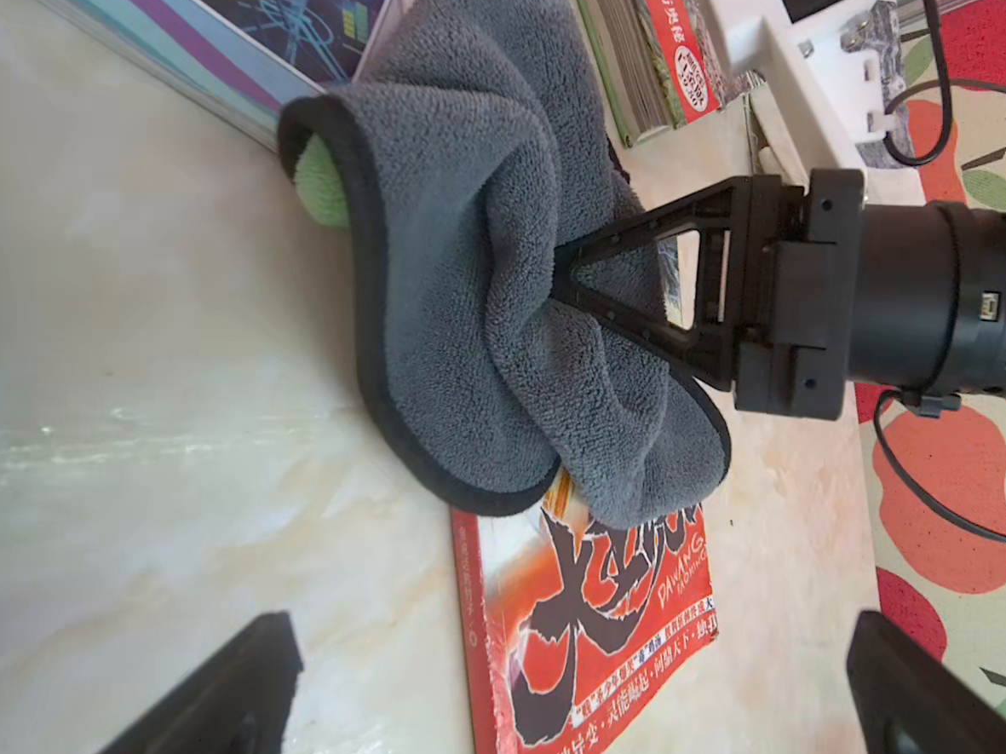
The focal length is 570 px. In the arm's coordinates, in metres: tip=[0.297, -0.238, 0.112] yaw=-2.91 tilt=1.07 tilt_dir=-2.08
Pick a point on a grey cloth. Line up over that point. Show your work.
Grey cloth: at (506, 391)
Going straight down, the gripper lands at: (289, 569)
Error right in the image ≈ 0.058 m
Error up in the image ≈ 0.049 m
Image right, in the arm's axes = (cos(yaw), sin(yaw)) = (cos(-2.91), sin(-2.91)) = (-0.973, -0.230)
Image up, in the arm's axes = (-sin(yaw), cos(yaw)) = (0.230, -0.973)
Move = error right · image right + error up · image up = 0.058 · (-0.973, -0.230) + 0.049 · (0.230, -0.973) = (-0.045, -0.061) m
Goal = tip + move = (0.297, -0.238) + (-0.045, -0.061) = (0.252, -0.299) m
Distance to move = √((-0.045)² + (-0.061)²) = 0.076 m
Lined up before moving (within 0.02 m)? 0.076 ≥ 0.02, so no
